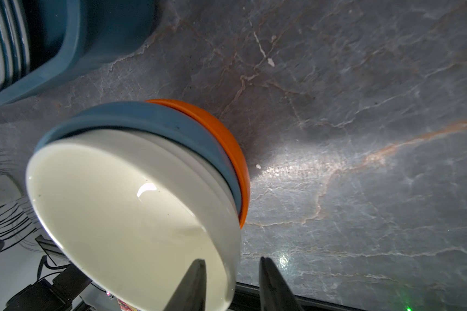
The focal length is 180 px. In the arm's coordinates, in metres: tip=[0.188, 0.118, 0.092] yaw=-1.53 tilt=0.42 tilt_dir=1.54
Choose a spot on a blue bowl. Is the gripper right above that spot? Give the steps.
Blue bowl: pixel (101, 116)
Where the gripper would land: (229, 267)
Offset right in the picture ≈ -0.058 m
Offset up in the picture ≈ 0.068 m
Picture right, in the arm's axes = (cos(yaw), sin(yaw)) = (cos(-1.53), sin(-1.53)) = (0.041, -0.999)
Picture up, in the arm's axes = (-sin(yaw), cos(yaw)) = (0.999, 0.041)
Move = offset right · picture right + offset up · picture up = -0.058 · (0.041, -0.999) + 0.068 · (0.999, 0.041) = (0.066, 0.061) m
Goal = tip + move = (0.188, 0.118) + (0.066, 0.061) = (0.254, 0.179) m
Length of the move = √(0.066² + 0.061²) = 0.090 m
Lined up (within 0.02 m)? 0.090 ≥ 0.02, so no
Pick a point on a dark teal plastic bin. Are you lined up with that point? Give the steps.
Dark teal plastic bin: pixel (109, 26)
Where the gripper would land: (229, 267)
Offset right in the picture ≈ -0.097 m
Offset up in the picture ≈ 0.109 m
Picture right, in the arm's axes = (cos(yaw), sin(yaw)) = (cos(-1.53), sin(-1.53)) = (0.041, -0.999)
Picture up, in the arm's axes = (-sin(yaw), cos(yaw)) = (0.999, 0.041)
Move = offset right · picture right + offset up · picture up = -0.097 · (0.041, -0.999) + 0.109 · (0.999, 0.041) = (0.105, 0.101) m
Goal = tip + move = (0.188, 0.118) + (0.105, 0.101) = (0.293, 0.219) m
Length of the move = √(0.105² + 0.101²) = 0.146 m
Lined up (within 0.02 m)? 0.146 ≥ 0.02, so no
